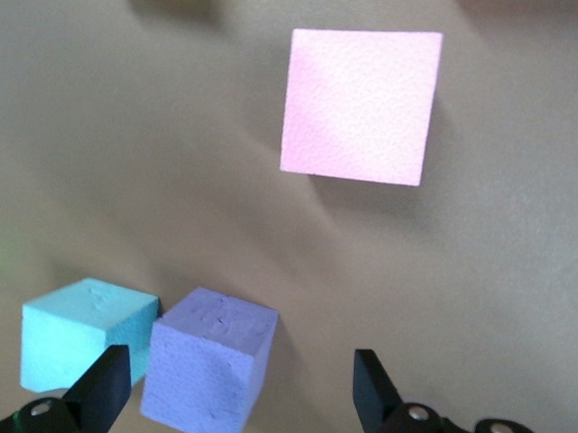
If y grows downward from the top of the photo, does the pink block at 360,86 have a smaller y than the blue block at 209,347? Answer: Yes
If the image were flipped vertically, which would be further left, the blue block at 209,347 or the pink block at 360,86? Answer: The blue block
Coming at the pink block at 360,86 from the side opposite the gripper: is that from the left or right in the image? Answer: Right
